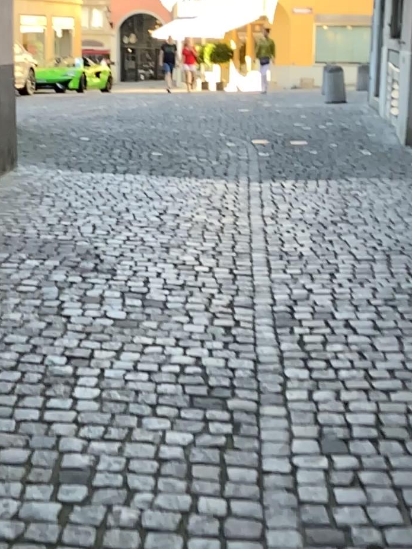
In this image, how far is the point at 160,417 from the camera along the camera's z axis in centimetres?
320

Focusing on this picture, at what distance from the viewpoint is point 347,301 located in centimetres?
454

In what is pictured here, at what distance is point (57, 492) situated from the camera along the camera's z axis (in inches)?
105

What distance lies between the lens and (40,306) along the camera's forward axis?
14.2ft

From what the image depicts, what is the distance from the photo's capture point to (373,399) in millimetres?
3403

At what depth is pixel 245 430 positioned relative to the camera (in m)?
3.13

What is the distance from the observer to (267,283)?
15.9 ft
